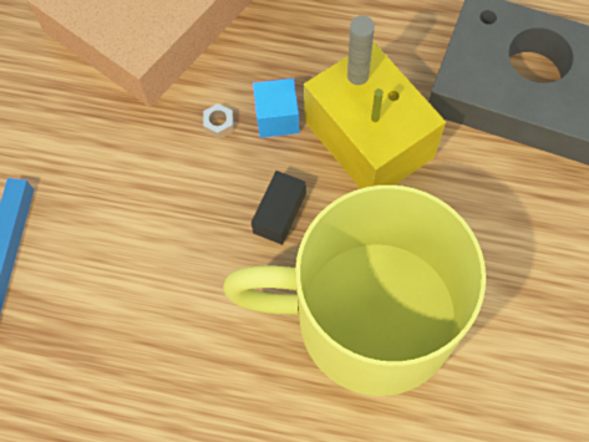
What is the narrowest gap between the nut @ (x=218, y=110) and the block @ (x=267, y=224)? 0.041 m.
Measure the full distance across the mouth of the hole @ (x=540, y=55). 0.036 m.
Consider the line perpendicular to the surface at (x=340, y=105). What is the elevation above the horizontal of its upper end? 90°.
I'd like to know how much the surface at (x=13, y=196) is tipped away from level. 0°.
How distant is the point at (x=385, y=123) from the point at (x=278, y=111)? 0.062 m.
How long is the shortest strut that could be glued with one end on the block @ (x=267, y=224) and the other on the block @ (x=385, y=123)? 0.026 m.
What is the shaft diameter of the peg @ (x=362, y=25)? 0.012 m.
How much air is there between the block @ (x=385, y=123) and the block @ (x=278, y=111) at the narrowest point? 0.004 m.
